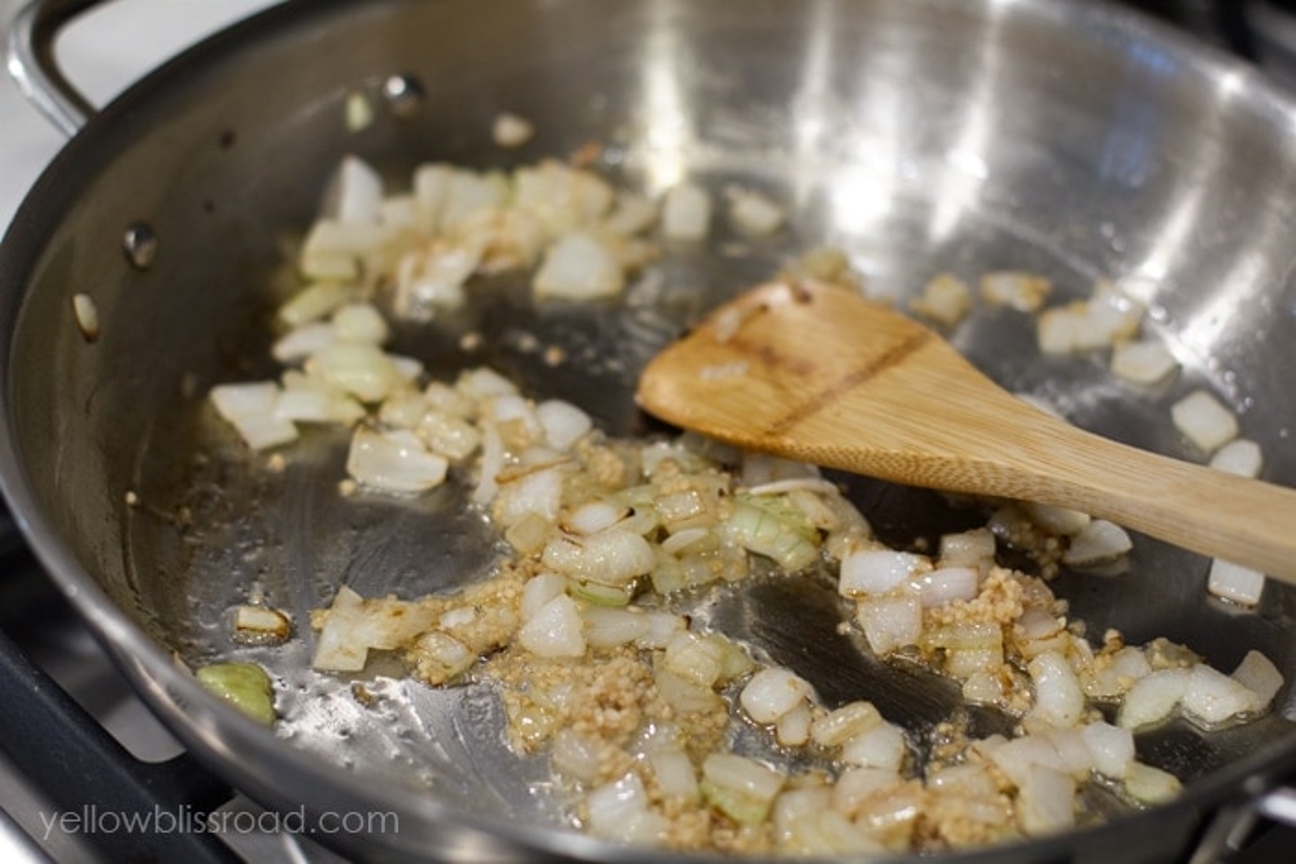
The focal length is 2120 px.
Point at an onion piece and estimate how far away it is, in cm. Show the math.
Pixel: (600, 557)
Edge pixels: (541, 555), (656, 557)
Size in pixels = sqrt((656 - 541)^2 + (557 - 555)^2) = 115 px
Actual size ≈ 2.1 cm
Distance from the camera = focal length * actual size / size in pixels = 2120 * 2.1 / 115 = 38.7 cm
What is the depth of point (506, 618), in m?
0.382
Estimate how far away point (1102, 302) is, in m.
0.459
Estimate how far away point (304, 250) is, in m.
0.467
